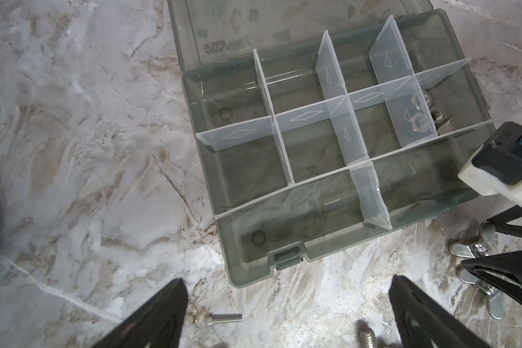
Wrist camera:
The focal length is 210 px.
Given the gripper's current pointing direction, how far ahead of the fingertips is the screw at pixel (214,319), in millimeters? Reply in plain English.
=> The approach-axis offset between the TCP and the screw at pixel (214,319) is 70 mm.
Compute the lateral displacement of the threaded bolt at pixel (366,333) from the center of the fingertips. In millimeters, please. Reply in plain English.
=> Lining my fingers up with the threaded bolt at pixel (366,333) takes a sideways move of 80 mm right.
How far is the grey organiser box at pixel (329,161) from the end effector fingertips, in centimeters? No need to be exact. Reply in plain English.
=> Right now, the grey organiser box at pixel (329,161) is 17 cm from the gripper tips.
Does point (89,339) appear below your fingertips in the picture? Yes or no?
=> Yes.
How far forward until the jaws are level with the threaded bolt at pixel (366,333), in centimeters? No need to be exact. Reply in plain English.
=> Looking down the gripper's axis, the fingertips are behind the threaded bolt at pixel (366,333) by 6 cm.
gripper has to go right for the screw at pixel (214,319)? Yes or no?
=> No
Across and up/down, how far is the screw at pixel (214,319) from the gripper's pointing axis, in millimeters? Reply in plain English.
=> The sideways and vertical offset from the gripper's axis to the screw at pixel (214,319) is 78 mm left and 139 mm down.
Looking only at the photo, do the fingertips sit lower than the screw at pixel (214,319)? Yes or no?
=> No.
